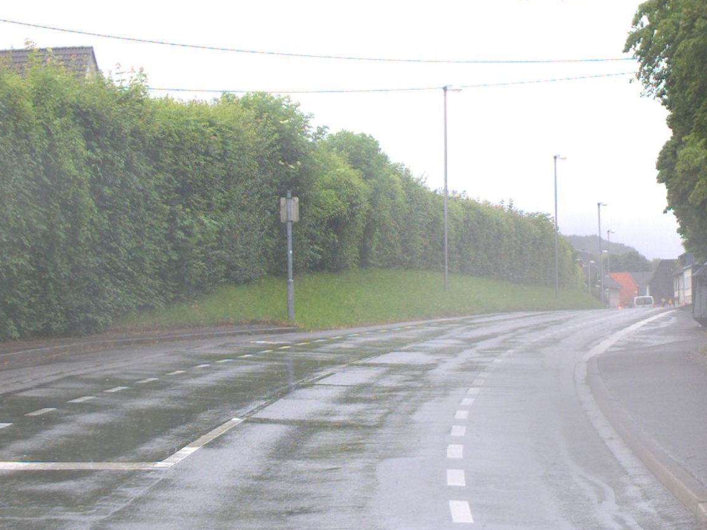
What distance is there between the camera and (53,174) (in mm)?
36817

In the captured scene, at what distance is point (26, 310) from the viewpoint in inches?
1443

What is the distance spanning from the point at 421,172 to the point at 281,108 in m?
23.0

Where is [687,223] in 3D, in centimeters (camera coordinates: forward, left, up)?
(1108, -175, 22)

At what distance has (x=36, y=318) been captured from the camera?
123 feet

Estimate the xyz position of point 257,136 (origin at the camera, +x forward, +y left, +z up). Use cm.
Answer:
(4937, 223, 297)

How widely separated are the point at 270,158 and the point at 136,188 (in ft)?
35.3

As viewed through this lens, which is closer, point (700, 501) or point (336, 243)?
point (700, 501)

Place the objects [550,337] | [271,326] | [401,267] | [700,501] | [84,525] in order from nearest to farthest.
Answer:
[550,337] < [84,525] < [700,501] < [271,326] < [401,267]

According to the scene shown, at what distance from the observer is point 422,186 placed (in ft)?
253

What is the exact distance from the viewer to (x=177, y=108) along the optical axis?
4505 cm

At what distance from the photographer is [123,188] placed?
4032 cm

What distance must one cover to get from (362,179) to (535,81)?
170 feet

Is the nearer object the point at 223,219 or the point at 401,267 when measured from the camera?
the point at 223,219

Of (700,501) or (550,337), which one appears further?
(700,501)

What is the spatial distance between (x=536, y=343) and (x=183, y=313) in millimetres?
34606

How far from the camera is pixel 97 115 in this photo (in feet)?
131

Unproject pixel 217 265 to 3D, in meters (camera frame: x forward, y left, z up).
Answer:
(47.37, 3.04, 0.00)

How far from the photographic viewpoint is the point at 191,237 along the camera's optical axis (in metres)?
46.0

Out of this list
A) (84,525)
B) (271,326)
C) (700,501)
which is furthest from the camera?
(271,326)

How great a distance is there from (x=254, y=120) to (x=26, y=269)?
14.5 m

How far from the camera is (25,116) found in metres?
35.1

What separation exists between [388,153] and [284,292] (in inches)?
632
